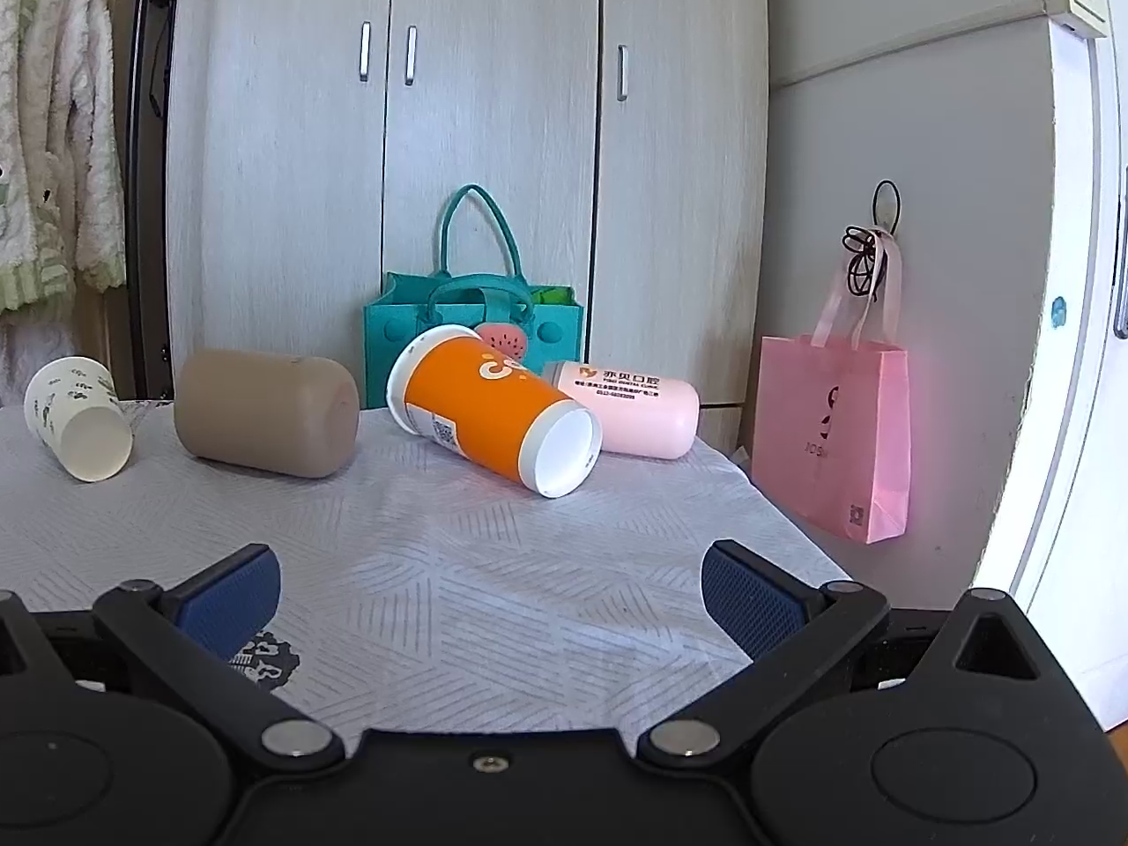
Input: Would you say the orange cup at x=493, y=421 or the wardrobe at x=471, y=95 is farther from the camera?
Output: the wardrobe
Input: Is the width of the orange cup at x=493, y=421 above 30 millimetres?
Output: yes
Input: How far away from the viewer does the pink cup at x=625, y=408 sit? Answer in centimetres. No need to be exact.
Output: 44 centimetres
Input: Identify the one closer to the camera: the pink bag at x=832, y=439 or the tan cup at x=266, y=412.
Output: the tan cup
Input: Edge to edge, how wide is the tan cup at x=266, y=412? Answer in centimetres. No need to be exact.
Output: 7 centimetres
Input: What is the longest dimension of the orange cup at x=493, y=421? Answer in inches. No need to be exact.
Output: 6 inches
